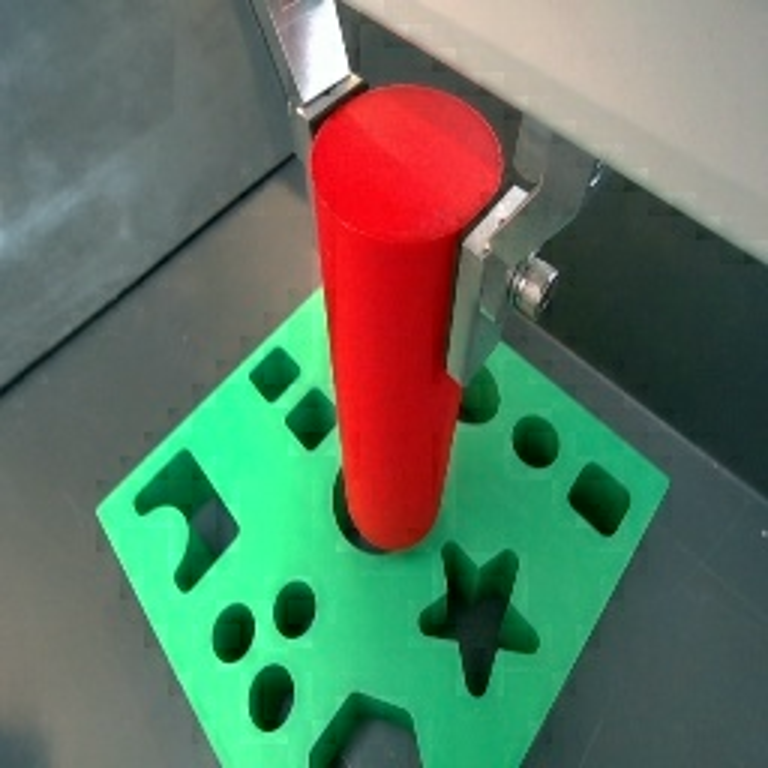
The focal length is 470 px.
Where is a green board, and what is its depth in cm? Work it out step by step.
Location: (349, 622)
Opposite edges: (194, 415), (551, 707)
Size in pixels = sqrt((551 - 194)^2 + (707 - 415)^2) = 461 px
Physical size: about 23.2 cm
Depth = focal length * physical size / size in pixels = 470 * 23.2 / 461 = 23.7 cm
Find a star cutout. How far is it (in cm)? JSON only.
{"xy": [475, 613], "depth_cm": 27.2}
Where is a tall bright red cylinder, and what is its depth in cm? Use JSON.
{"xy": [400, 172], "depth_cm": 12.0}
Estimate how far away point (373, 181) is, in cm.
11.9
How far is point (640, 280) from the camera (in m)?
0.292
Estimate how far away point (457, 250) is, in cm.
11.7
